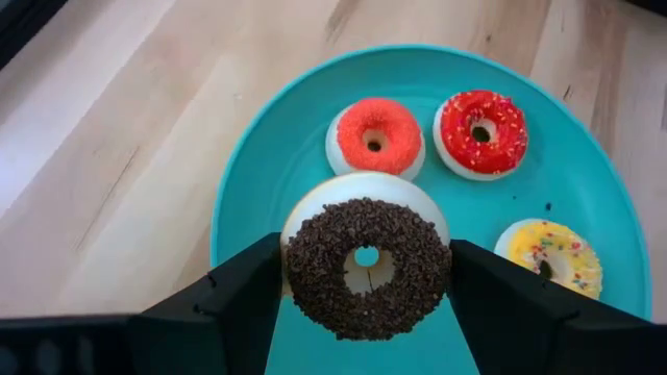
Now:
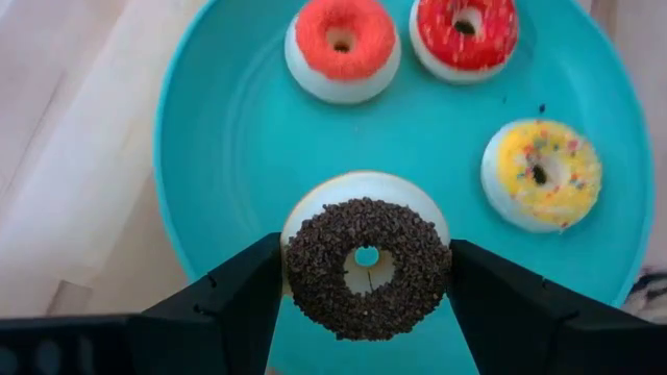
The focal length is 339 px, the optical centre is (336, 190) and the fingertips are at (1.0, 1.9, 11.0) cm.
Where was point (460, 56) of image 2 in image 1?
[477, 159]
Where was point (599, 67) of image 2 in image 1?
[599, 179]
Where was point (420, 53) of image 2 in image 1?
[443, 155]
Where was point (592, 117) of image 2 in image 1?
[594, 220]
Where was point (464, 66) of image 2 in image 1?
[480, 167]
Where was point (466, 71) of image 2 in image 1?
[482, 171]
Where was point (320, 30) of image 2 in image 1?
[358, 131]
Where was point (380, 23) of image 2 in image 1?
[409, 129]
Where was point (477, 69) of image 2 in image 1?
[492, 170]
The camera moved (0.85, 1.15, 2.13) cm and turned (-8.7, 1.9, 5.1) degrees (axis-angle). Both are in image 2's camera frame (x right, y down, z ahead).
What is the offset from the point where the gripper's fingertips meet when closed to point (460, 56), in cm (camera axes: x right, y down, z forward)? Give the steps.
In image 1: (477, 159)
Lens distortion: small
Corrected for the turn = (477, 159) rotated by (8.7, -1.9, -5.1) degrees = (462, 95)
Parallax in y = 95 - 56 = 39 px
Pixels from centre = 95 - 190 = -95 px
Depth = (focal length * move down - pixels from centre * move ahead) / parallax = (339 * 1.15 - (-95) * 2.13) / 39 = (389.85 - (-202.35)) / 39 = 592.2 / 39 = 15.2 cm
Right of the camera = (x - centre x) * depth / focal length = (460 - 336) * 15.2 / 339 = 5.6 cm
Down from the camera = (y - centre y) * depth / focal length = (56 - 190) * 15.2 / 339 = -6.0 cm
Offset = (right, down, depth) - fingertips = (5.6, -6.0, 15.2) - (1.0, 1.9, 11.0) = (4.6, -7.9, 4.2) cm
If I closed now, would that point be between the fingertips? no
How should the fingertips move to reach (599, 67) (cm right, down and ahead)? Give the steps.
In image 1: (599, 179)
Lens distortion: small
Corrected for the turn = (599, 179) rotated by (8.7, -1.9, -5.1) degrees = (583, 105)
Parallax in y = 105 - 67 = 38 px
Pixels from centre = 105 - 190 = -85 px
Depth = (focal length * move down - pixels from centre * move ahead) / parallax = (339 * 1.15 - (-85) * 2.13) / 38 = (389.85 - (-181.05)) / 38 = 570.9 / 38 = 15.0 cm
Right of the camera ≈ 11.8 cm
Down from the camera ≈ -5.5 cm
Offset = (right, down, depth) - fingertips = (11.8, -5.5, 15.0) - (1.0, 1.9, 11.0) = (10.8, -7.4, 4.0) cm
If I closed now, would that point be between the fingertips? no
